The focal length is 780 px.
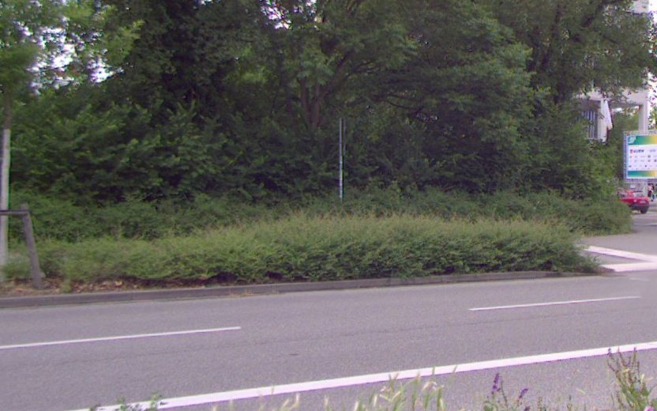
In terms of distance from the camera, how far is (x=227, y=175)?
2037 cm

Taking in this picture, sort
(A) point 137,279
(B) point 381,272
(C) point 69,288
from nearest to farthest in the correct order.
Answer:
(C) point 69,288 < (A) point 137,279 < (B) point 381,272

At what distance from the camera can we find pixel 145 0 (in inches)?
798

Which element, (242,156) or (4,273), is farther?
(242,156)

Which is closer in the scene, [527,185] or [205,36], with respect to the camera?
[205,36]

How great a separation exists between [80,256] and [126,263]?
68 centimetres

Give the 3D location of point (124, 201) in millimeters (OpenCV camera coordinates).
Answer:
(-4453, -92, 18333)

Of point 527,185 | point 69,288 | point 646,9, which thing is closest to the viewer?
point 69,288

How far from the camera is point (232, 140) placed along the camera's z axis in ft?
68.6

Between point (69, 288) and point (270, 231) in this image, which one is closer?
point (69, 288)

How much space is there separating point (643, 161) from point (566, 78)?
25637 millimetres

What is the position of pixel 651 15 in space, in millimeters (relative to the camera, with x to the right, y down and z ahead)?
(14785, -8384, 33681)

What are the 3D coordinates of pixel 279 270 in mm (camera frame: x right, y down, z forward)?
(-737, 982, 12692)

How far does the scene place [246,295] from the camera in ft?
36.5

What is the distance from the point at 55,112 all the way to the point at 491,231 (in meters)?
10.9

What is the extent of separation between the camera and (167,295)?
447 inches

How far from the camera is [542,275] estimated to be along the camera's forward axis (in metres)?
13.4

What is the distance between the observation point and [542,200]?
22382 millimetres

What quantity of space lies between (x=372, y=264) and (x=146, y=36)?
882cm

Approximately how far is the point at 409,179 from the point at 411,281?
9120 mm

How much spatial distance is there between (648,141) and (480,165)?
3327cm

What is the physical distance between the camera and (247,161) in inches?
792

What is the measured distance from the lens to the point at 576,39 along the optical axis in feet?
99.6
